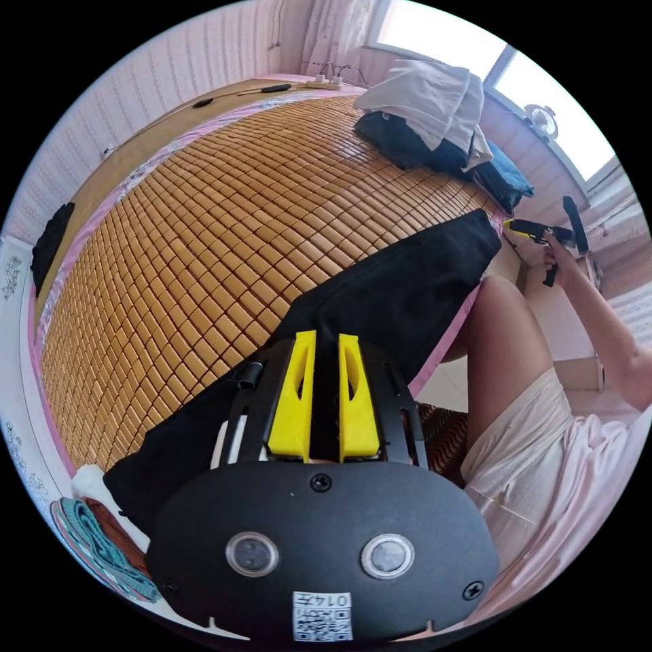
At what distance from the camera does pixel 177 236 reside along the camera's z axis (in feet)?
0.918

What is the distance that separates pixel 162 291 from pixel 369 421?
37.9 centimetres

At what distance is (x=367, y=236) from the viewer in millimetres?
316

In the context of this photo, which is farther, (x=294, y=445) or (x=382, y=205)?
(x=382, y=205)

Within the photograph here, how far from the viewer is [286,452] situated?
5.9 cm

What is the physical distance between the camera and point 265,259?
288 mm

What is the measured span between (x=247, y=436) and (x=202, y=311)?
0.270 meters

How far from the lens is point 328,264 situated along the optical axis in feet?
0.976

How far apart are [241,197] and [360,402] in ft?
1.420

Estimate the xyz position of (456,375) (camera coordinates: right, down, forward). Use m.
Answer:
(0.702, 0.229, 0.908)

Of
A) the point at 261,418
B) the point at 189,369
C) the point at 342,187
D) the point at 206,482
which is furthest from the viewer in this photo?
the point at 342,187

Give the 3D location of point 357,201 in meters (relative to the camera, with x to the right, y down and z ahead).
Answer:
(0.057, -0.266, 0.330)

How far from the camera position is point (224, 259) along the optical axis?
282mm

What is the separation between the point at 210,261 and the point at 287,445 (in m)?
0.331

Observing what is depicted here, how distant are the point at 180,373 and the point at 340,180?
0.476m

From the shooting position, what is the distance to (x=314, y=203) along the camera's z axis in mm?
321

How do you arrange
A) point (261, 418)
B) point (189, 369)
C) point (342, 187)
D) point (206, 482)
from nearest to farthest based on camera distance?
point (206, 482)
point (261, 418)
point (189, 369)
point (342, 187)

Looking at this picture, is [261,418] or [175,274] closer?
[261,418]

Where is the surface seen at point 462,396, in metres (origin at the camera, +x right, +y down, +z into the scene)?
(0.743, 0.346, 0.891)

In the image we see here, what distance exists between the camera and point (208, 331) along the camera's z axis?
0.257 m

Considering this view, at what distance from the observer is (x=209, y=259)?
280 mm

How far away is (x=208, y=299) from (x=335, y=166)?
40.4 centimetres

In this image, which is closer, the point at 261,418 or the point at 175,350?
the point at 261,418
